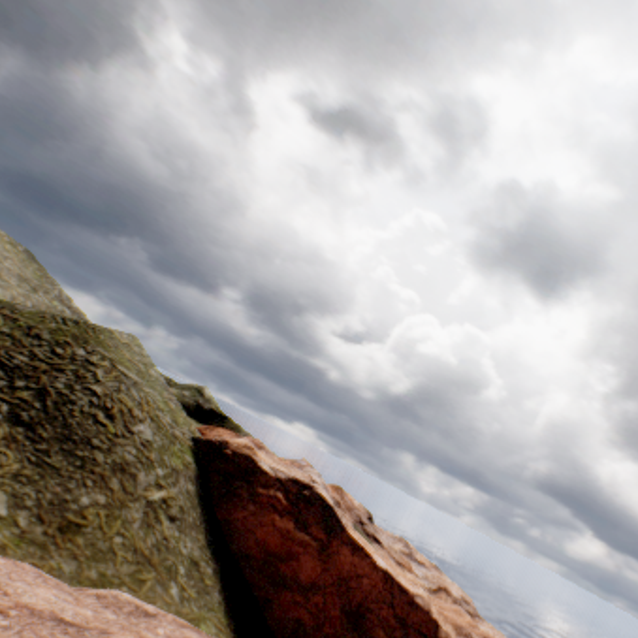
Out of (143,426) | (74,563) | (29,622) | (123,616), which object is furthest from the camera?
(143,426)

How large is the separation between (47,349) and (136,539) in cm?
1373

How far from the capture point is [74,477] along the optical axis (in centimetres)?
3345

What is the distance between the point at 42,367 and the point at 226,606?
17.7m

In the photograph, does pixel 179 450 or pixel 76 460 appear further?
pixel 179 450

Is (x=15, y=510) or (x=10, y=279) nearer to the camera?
(x=15, y=510)

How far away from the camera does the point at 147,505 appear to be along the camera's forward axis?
36.1 meters

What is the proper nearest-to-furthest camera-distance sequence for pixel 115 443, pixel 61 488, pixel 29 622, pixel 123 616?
1. pixel 29 622
2. pixel 123 616
3. pixel 61 488
4. pixel 115 443

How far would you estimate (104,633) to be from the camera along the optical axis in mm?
23987

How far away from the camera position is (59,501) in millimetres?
31846

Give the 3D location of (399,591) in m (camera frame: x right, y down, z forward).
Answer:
(5.99, 19.88, 41.68)

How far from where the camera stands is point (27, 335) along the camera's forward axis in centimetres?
4066

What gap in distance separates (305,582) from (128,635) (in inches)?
688

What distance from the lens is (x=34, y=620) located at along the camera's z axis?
22.5 meters

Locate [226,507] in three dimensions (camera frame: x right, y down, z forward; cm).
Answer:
(-592, 1314, 4220)

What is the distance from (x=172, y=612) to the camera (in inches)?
1235

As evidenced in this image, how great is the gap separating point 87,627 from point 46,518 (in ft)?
27.7

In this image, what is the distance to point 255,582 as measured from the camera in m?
40.0

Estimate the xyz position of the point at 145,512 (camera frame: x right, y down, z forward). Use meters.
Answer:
(-9.36, 11.18, 35.63)

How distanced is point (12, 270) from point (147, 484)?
4190 centimetres

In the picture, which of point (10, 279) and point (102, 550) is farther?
point (10, 279)

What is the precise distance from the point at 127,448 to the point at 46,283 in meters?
44.7

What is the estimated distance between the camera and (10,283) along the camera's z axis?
67.2 metres
